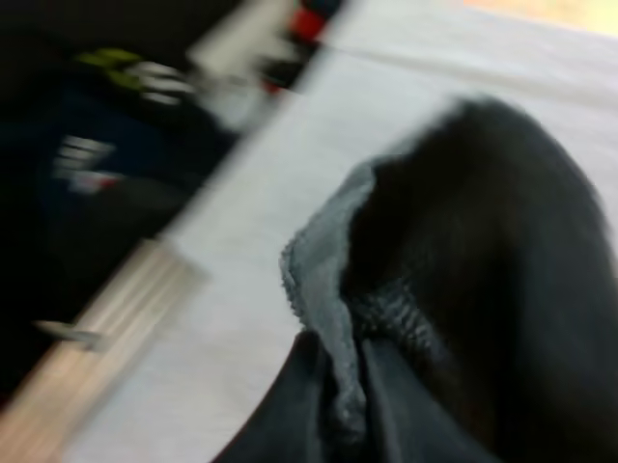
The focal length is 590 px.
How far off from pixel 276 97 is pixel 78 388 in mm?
395

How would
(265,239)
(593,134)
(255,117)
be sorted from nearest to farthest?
(593,134)
(265,239)
(255,117)

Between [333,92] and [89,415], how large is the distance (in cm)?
42.4

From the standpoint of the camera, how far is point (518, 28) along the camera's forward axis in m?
0.612

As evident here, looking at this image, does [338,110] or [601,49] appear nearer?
[601,49]

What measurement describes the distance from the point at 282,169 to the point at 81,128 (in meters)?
0.302

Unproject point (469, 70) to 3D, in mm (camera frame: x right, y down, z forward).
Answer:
(157, -174, 607)

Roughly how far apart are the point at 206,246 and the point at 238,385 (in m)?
0.167

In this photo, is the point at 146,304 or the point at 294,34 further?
the point at 294,34

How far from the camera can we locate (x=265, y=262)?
0.578 metres

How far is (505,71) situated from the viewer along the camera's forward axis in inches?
23.06

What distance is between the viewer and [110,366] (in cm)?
57.3

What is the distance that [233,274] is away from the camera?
58.6 cm

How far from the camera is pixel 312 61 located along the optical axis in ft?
2.418

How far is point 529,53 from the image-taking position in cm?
58.6

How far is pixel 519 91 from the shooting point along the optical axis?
565 millimetres

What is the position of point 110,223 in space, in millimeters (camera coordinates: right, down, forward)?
(-238, -20, 686)
